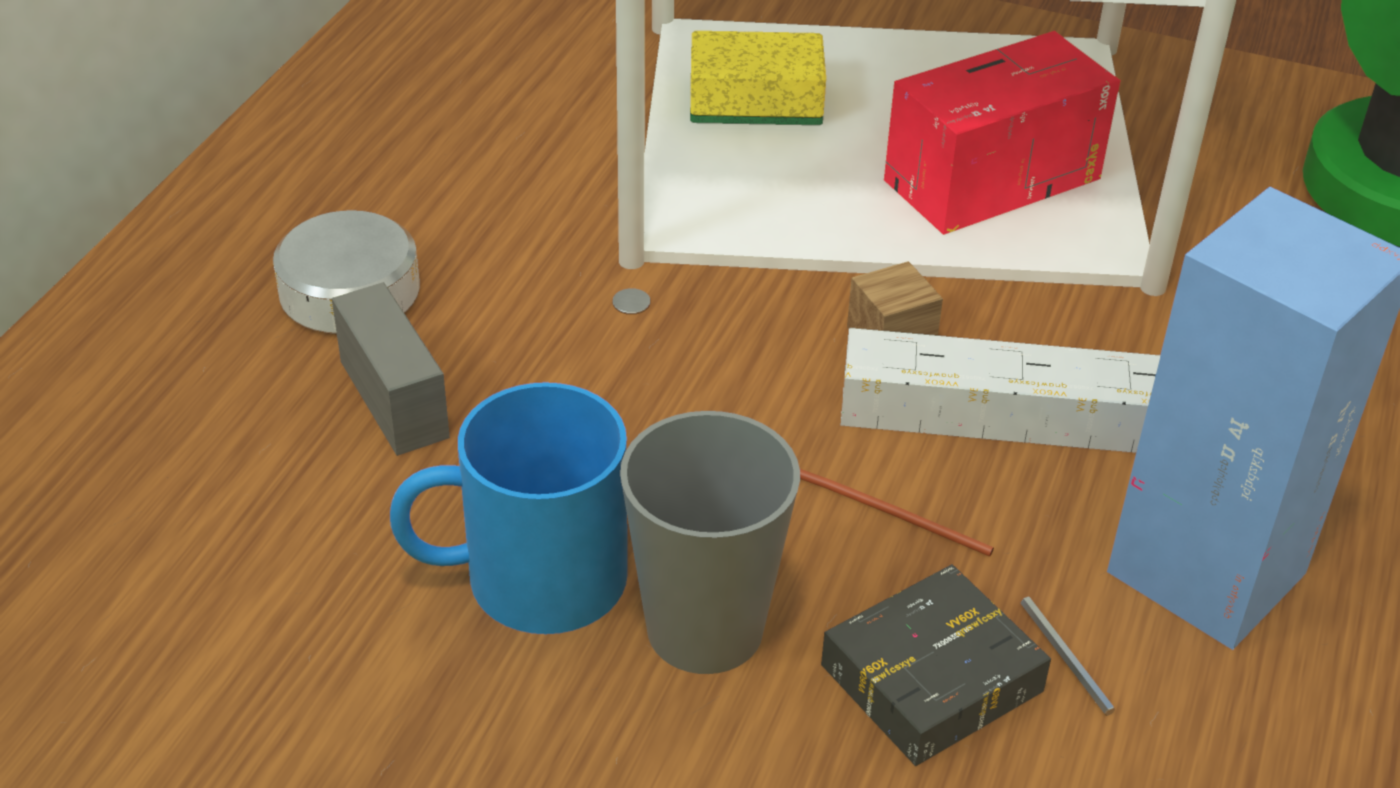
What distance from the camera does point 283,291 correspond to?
110.8cm

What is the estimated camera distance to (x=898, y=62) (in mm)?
1335

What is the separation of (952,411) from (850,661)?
19.9 cm

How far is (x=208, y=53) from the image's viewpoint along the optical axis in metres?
1.364

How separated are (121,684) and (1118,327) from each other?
2.002 ft

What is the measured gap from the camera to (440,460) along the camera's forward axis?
103.6 cm

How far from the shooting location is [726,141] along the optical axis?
1257mm

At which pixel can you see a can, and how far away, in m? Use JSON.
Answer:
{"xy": [342, 264], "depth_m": 1.108}

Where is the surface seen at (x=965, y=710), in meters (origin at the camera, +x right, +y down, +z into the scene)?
(0.126, 0.150, 0.884)

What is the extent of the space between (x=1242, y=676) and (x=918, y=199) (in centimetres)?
39.6

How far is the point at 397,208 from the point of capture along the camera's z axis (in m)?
1.208

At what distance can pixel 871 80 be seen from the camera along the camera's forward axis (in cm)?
131.6

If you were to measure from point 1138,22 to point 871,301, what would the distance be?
1890 millimetres

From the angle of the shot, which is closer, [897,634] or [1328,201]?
[897,634]

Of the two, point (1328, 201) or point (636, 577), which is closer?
point (636, 577)

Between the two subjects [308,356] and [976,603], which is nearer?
[976,603]

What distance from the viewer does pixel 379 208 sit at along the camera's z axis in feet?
3.963

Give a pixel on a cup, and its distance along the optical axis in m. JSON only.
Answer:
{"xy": [708, 571], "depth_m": 0.863}

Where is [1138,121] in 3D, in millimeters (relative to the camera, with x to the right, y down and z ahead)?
(306, -190, 1301)
